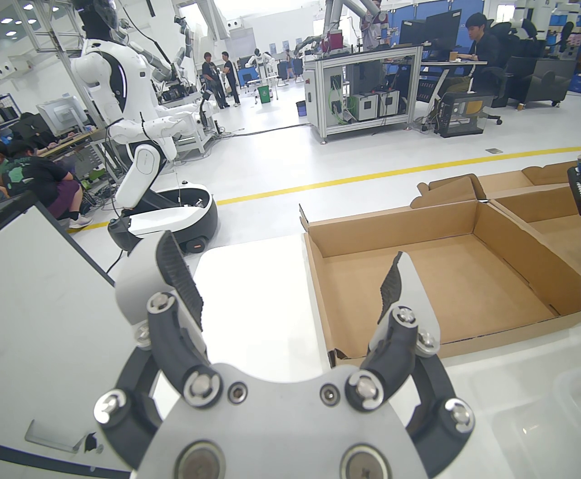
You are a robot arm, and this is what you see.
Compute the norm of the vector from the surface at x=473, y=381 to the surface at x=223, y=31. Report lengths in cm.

~695.4 cm.

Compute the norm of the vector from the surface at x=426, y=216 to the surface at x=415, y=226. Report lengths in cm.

~2.6 cm.

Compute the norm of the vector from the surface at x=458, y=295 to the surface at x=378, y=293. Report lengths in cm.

~11.2 cm.

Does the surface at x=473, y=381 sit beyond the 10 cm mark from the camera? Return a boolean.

True

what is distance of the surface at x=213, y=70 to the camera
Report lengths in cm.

~491.1 cm.

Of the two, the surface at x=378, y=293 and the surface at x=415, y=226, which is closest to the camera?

The surface at x=378, y=293.

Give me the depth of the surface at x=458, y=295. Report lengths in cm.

~30.6 cm.

